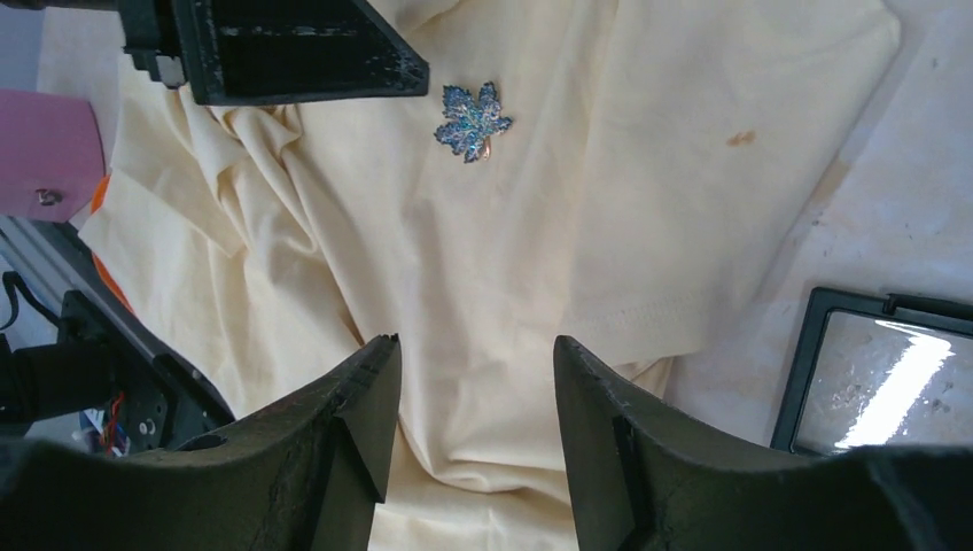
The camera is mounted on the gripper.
Q: Is the garment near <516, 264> sitting left or right of the fingertips?
A: right
Q: Where does the brooch sit laterally compared with the fingertips, in mm? Number only. Use signs: + is right.
A: -3
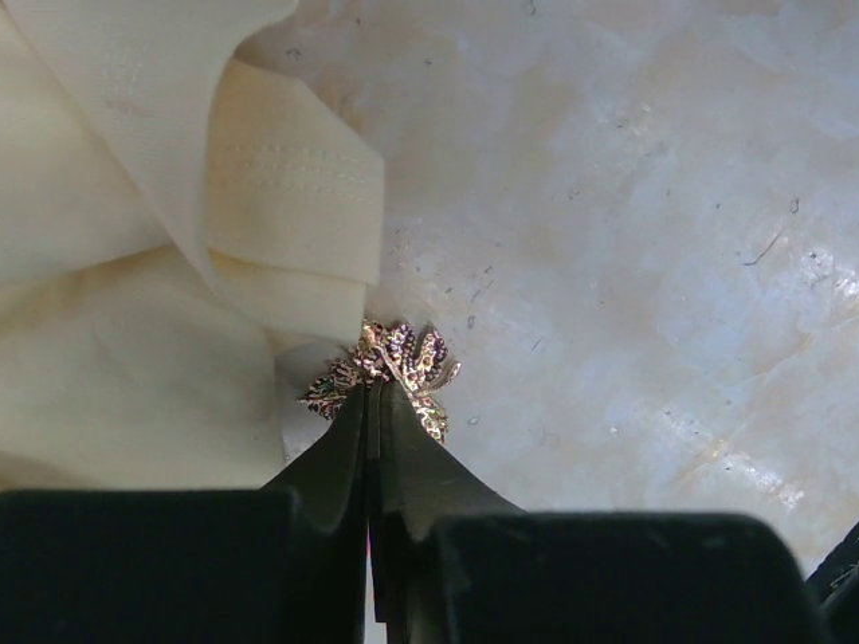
Q: Is the cream-yellow garment near <2, 269> sitting left or right of the fingertips?
A: left
Q: Where does the brooch near <389, 362> sit laterally compared with the fingertips, in mm? Number only. Use signs: + is right.
A: 3
